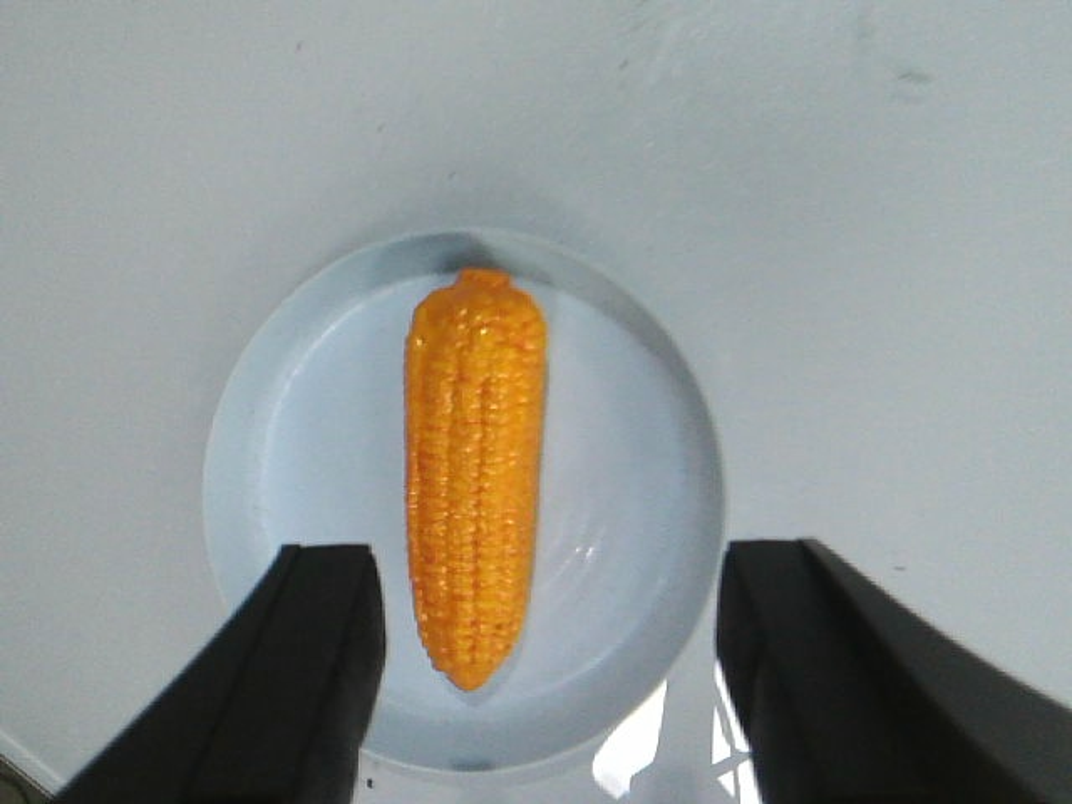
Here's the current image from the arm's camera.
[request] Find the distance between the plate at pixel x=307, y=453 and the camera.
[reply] Approx. 31 cm
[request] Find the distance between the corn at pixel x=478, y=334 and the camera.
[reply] Approx. 25 cm
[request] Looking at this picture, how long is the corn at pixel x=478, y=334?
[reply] Approx. 14 cm
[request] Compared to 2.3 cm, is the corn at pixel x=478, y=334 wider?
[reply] Yes
